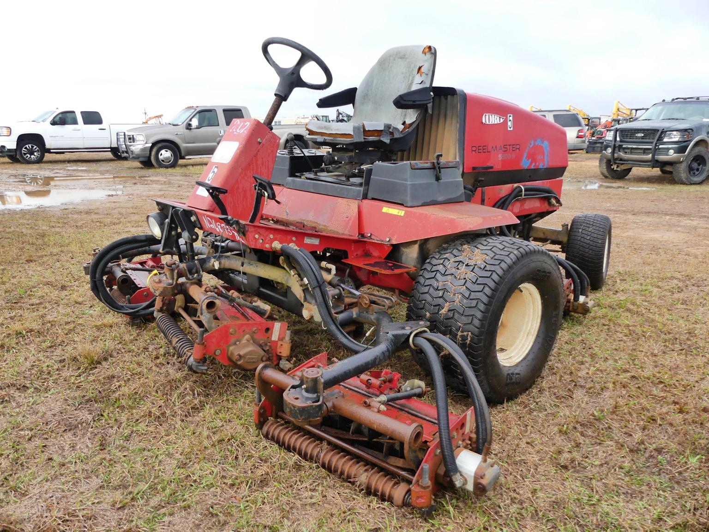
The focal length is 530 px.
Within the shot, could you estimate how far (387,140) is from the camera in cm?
358

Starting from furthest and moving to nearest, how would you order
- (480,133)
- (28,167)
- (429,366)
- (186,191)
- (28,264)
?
(28,167) → (186,191) → (28,264) → (480,133) → (429,366)

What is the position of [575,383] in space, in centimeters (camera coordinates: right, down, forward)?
(129, 69, 311)

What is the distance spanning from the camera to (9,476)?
7.27 ft

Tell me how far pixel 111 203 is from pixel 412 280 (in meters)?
7.64

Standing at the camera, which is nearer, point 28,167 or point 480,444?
point 480,444

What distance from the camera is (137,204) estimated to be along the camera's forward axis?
9094 millimetres

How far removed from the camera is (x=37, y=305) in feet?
13.3

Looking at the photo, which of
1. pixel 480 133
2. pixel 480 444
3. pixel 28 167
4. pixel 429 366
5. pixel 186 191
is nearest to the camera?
pixel 480 444

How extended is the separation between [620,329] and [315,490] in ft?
8.90

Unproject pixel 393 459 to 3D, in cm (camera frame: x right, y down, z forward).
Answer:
(16, 79, 216)

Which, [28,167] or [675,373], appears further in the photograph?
[28,167]

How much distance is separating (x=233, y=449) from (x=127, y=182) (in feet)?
37.3

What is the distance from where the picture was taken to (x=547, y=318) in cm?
315

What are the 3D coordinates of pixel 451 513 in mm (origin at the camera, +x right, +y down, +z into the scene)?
(373, 948, 2037)

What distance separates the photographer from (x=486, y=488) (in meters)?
1.96

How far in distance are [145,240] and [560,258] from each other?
111 inches

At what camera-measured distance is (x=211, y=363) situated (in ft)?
10.5

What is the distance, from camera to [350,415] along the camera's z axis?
2199mm

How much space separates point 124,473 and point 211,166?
65.9 inches

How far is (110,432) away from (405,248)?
177cm

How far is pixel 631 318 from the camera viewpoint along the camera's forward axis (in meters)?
4.05

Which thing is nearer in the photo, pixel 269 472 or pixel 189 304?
pixel 269 472
